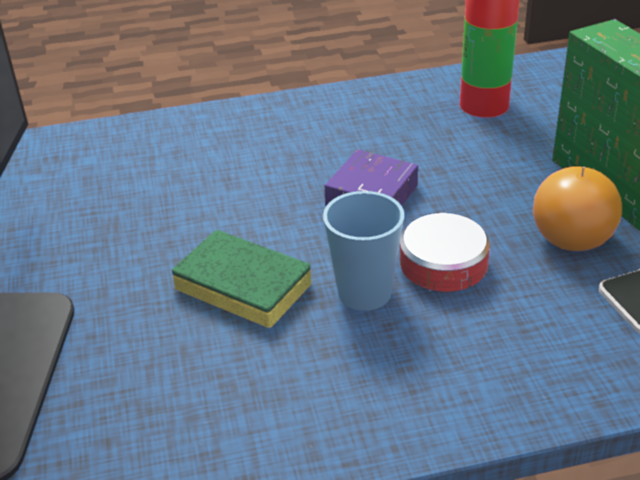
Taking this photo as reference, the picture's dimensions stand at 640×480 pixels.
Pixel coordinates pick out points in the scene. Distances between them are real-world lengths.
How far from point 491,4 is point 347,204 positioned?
1.095 feet

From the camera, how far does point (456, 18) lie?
3.334 metres

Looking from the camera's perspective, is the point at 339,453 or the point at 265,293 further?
the point at 265,293

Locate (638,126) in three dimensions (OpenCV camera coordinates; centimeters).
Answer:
(30.4, -10.8, 89.8)

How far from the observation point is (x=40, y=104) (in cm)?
297.1

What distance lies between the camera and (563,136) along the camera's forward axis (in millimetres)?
1015

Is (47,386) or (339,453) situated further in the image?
(47,386)

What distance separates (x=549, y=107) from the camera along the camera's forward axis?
3.739 feet

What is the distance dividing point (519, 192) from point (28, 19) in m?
2.885

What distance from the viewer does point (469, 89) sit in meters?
1.115

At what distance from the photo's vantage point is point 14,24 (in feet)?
11.291

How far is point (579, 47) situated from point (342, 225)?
310 mm

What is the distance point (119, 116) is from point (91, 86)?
1.980 meters

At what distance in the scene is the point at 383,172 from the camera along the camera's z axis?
39.18 inches

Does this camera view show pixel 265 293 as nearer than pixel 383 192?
Yes

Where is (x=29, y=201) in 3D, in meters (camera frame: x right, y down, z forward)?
(-0.318, -0.042, 1.028)

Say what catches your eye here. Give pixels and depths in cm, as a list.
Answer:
- cup (367, 256): 81.9 cm
- sponge (242, 277): 87.4 cm

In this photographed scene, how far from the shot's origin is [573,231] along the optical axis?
882 mm
